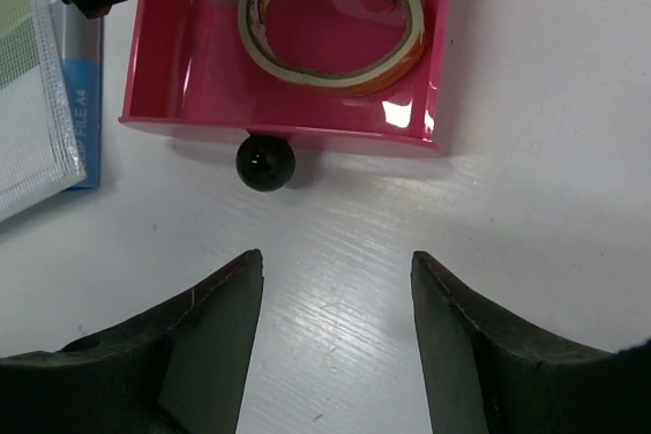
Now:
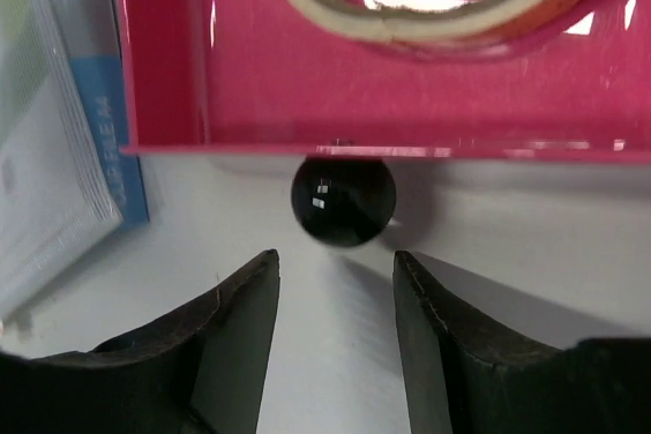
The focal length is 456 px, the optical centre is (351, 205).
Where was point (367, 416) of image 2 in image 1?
hidden
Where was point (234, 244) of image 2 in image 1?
[175, 201]
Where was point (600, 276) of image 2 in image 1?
[394, 215]
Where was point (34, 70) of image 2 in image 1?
[20, 61]
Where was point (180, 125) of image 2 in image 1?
[159, 113]
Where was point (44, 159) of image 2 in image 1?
[14, 128]
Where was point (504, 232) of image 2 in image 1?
[351, 193]
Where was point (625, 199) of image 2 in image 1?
[407, 177]
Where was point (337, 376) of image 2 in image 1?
hidden
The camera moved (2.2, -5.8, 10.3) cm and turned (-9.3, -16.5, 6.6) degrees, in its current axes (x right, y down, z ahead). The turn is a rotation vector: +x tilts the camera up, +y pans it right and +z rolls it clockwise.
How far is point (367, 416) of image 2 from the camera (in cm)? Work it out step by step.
Same point in image 1: hidden, so can't triangulate
Depth ≈ 16.5 cm
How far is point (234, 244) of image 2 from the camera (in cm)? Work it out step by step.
Same point in image 1: (175, 201)
Lens distortion: small
With the camera's turn undone = (175, 201) rotated by (9.3, 16.5, -6.6) degrees = (310, 141)
Disparity in y = 141 - 244 = -103 px
Pixels from centre = 141 - 205 = -64 px
Depth = (focal length * move down - pixels from centre * move ahead) / disparity = (456 * (-5.8) - (-64) * 10.3) / (-103) = (-2644.8 - (-659.2)) / (-103) = -1985.6 / (-103) = 19.3 cm
